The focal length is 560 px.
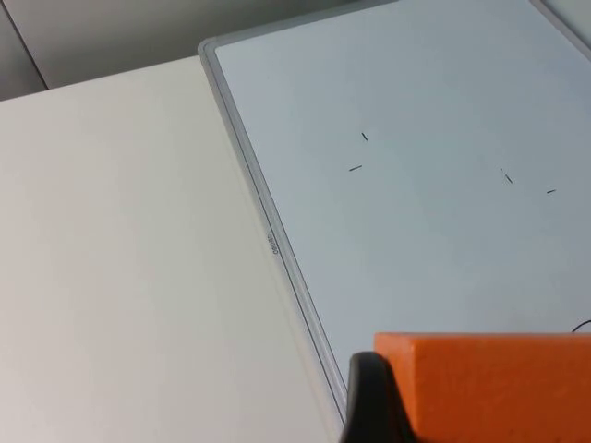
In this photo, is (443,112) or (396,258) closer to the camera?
(396,258)

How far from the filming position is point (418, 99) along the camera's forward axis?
22.67 inches

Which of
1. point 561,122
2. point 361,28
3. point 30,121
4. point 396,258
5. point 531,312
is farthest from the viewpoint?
point 361,28

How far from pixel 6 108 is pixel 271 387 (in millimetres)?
431

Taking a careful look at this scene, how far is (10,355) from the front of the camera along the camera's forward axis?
44.4cm

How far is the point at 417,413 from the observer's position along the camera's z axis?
9.1 centimetres

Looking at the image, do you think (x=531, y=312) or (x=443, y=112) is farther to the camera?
(x=443, y=112)

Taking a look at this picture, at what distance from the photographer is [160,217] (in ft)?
1.691

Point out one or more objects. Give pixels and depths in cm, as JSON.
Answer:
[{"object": "orange cube", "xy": [489, 388], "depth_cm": 9.0}]

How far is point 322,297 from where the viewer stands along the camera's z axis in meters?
0.452

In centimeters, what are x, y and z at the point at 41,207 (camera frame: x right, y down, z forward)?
(-23.9, -2.3, 53.0)

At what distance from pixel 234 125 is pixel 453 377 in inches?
19.94

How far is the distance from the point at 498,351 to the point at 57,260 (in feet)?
1.539

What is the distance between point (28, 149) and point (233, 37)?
0.832 ft

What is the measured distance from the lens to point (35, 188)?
544mm

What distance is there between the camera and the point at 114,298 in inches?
18.44

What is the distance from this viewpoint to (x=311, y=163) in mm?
534

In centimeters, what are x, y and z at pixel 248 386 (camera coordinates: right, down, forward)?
(-3.7, 11.4, 41.9)
